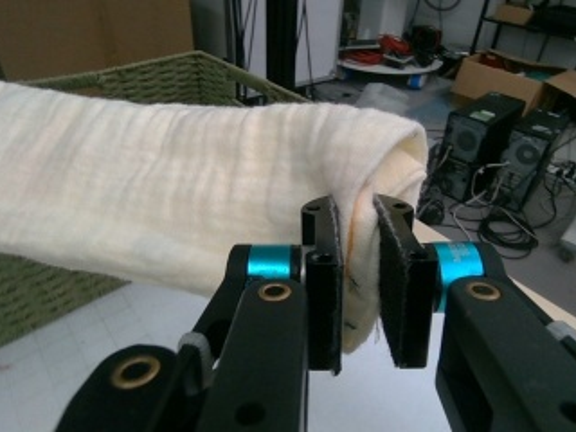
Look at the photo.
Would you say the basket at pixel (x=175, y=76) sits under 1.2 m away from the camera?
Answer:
Yes
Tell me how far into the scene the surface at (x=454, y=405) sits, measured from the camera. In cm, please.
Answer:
About 6.5 cm.
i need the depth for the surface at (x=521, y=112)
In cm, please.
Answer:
Looks like 158.2 cm.
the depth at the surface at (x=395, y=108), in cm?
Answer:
The depth is 241.6 cm.
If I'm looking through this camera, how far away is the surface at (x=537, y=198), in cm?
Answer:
The surface at (x=537, y=198) sits about 167.2 cm away.
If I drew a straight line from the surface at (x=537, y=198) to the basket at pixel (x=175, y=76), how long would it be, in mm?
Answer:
Somewhere around 1690 mm.
